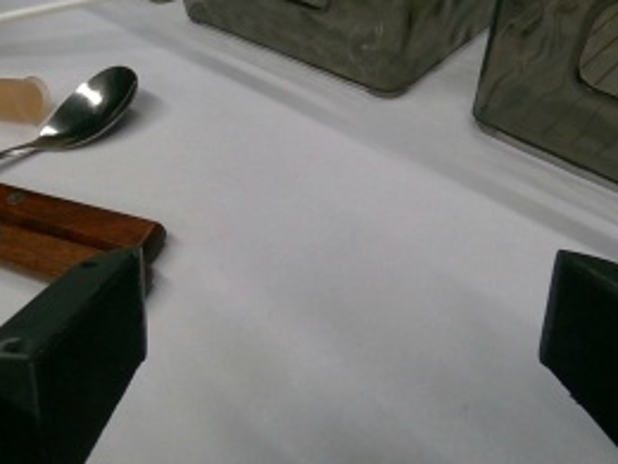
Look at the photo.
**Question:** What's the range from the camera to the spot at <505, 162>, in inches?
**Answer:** 7.7 inches, roughly.

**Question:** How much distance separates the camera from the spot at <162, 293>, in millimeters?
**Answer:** Depth: 165 millimeters.

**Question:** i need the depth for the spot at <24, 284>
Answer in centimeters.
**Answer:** About 17.2 centimeters from the camera.

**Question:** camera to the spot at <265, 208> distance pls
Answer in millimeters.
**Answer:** 189 millimeters from the camera.

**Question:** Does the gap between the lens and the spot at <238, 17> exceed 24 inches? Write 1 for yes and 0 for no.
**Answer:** 0

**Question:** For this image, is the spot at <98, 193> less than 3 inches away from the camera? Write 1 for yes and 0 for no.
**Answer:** 0

